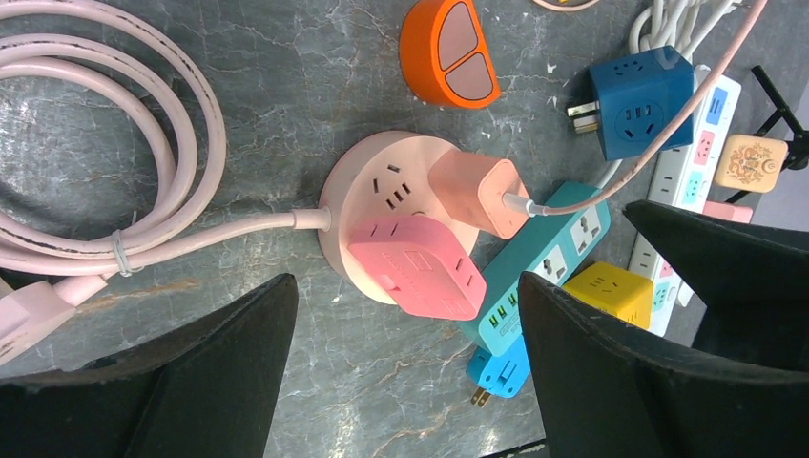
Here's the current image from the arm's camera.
Does the bright pink plug @ (405, 248) lie closer than 6.4cm to the tips of the claw?
[1] No [2] Yes
Answer: [2] Yes
teleop check: sideways distance from claw to the teal power strip @ (554, 240)?
[1] right 11cm [2] left 11cm
Answer: [1] right 11cm
Distance the end effector must still advance to come level with the teal power strip @ (554, 240)?
[1] 11cm [2] 16cm
Answer: [1] 11cm
